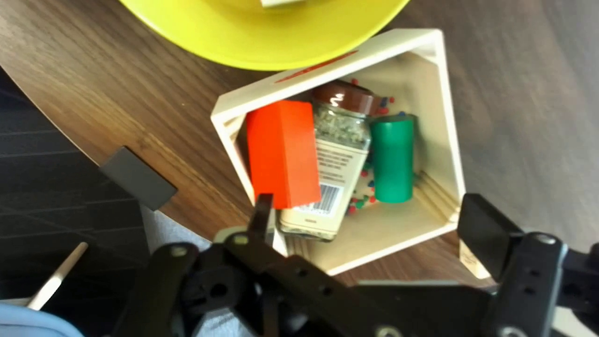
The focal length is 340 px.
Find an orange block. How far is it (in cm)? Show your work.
Position in the image: (281, 138)
Edges: (277, 101), (287, 207)
Size in pixels = sqrt((287 - 277)^2 + (207 - 101)^2) = 106 px
Physical size: about 5.9 cm
Depth = focal length * physical size / size in pixels = 340 * 5.9 / 106 = 18.9 cm
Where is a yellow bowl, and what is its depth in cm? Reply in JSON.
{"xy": [248, 36], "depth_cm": 20.2}
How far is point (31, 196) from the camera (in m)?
1.361
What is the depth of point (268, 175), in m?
0.195
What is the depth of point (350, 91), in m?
0.215
